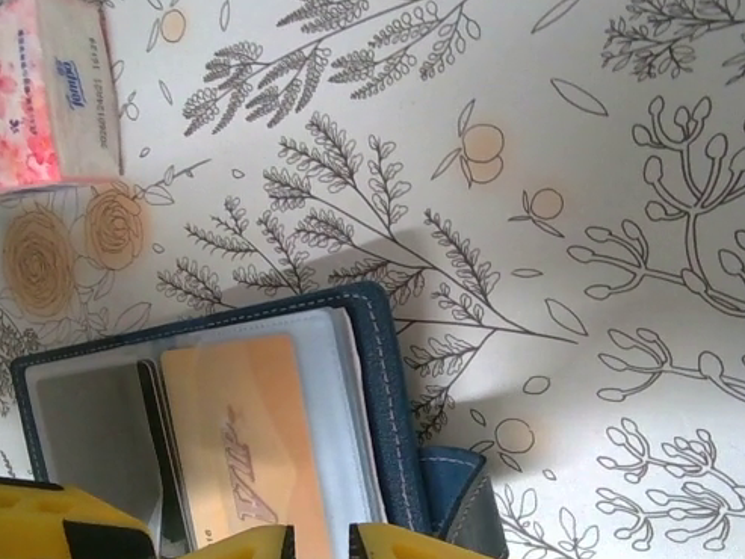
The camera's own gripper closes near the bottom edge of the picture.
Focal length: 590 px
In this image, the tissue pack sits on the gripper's left.
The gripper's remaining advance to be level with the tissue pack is 11 centimeters.
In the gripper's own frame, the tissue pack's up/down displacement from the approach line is 6 centimeters up.
